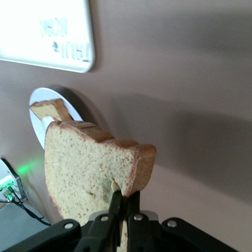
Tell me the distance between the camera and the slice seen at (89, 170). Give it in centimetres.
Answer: 16.6 centimetres
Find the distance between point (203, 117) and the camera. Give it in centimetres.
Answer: 25.1 centimetres
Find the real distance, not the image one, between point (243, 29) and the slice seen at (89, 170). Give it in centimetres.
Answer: 19.4 centimetres
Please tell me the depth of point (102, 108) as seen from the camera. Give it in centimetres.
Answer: 36.9 centimetres
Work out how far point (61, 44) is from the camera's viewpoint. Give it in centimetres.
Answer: 36.9 centimetres
